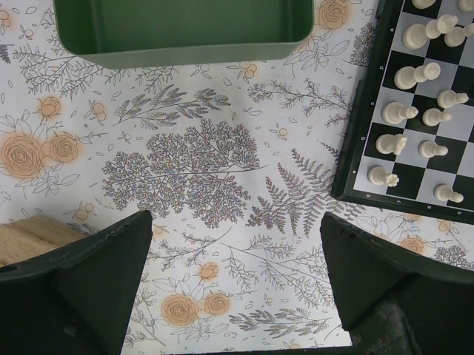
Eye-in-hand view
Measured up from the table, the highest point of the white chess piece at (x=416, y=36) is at 2.0 in.
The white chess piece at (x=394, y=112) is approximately 0.7 in in width.
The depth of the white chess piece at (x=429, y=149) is 10.3 in.
